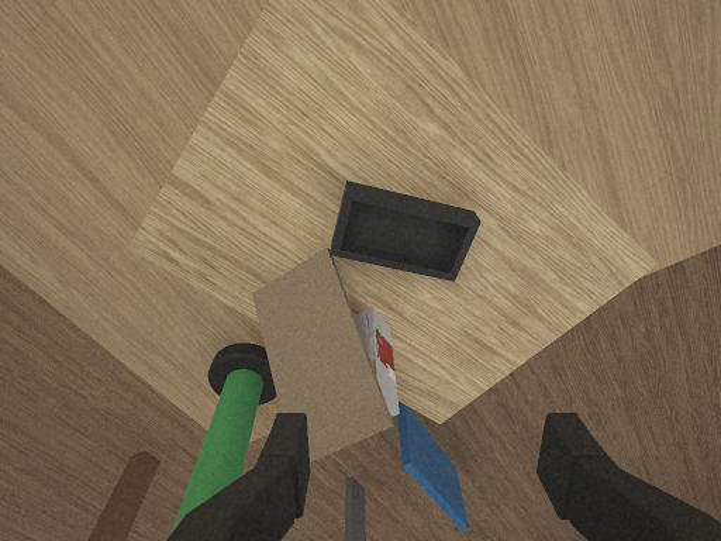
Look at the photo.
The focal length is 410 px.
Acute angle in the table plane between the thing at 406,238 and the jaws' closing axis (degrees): 15
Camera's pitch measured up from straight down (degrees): 32
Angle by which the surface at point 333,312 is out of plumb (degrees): 35
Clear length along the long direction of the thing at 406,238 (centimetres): 11.3
